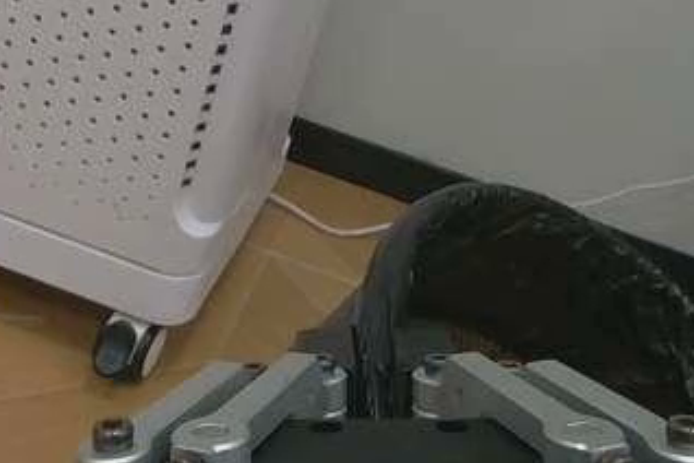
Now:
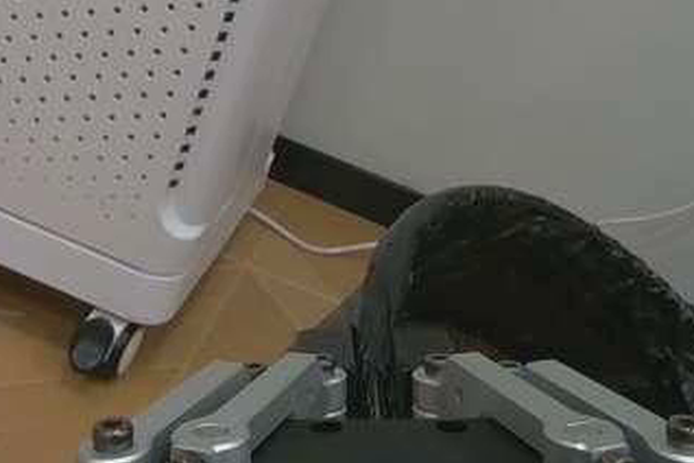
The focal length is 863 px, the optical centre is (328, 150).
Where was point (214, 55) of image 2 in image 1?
[220, 49]
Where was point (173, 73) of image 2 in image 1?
[178, 69]
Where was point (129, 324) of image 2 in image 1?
[151, 325]
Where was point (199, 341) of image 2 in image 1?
[224, 336]
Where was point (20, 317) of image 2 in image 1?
[41, 323]
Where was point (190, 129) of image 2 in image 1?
[200, 126]
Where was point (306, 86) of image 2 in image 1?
[320, 66]
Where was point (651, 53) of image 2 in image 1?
[673, 13]
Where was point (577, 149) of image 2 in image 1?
[601, 116]
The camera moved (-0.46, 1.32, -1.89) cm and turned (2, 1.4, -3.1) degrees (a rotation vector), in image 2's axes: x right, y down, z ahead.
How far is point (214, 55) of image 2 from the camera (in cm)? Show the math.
In image 1: (220, 49)
Lens distortion: small
Without the rotation = (220, 49) rotated by (-2, -1.4, 3.1) degrees = (204, 73)
Disparity in y = 73 − 55 = 18 px
Pixels from centre = 73 − 150 = -77 px
Depth = (focal length × move down − pixels from centre × move ahead) ÷ disparity = (863 × 1.32 − (-77) × (-1.89)) ÷ 18 = (1139.16 − 145.53) ÷ 18 = 993.63 ÷ 18 = 55.2 cm
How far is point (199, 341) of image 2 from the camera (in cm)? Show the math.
In image 1: (224, 336)
Lens distortion: small
Without the rotation = (224, 336) rotated by (-2, -1.4, 3.1) degrees = (191, 362)
Disparity in y = 362 − 341 = 21 px
Pixels from centre = 362 − 150 = 212 px
Depth = (focal length × move down − pixels from centre × move ahead) ÷ disparity = (863 × 1.32 − 212 × (-1.89)) ÷ 21 = (1139.16 − (-400.68)) ÷ 21 = 1539.84 ÷ 21 = 73.3 cm
